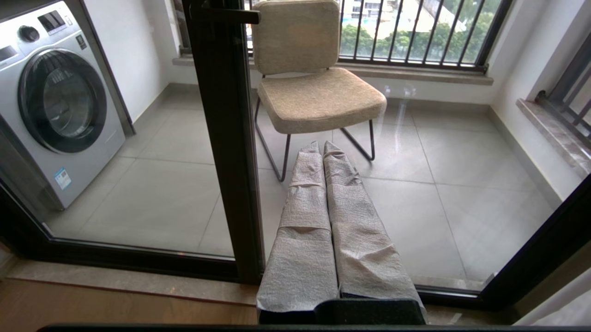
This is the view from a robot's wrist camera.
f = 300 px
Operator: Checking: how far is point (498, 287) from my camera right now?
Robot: Around 3.4 feet.
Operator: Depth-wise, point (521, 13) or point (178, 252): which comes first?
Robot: Point (178, 252).
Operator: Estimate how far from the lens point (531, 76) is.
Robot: Around 5.9 feet.
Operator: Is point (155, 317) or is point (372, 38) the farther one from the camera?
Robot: Point (372, 38).
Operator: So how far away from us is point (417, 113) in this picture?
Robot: Around 7.2 feet.
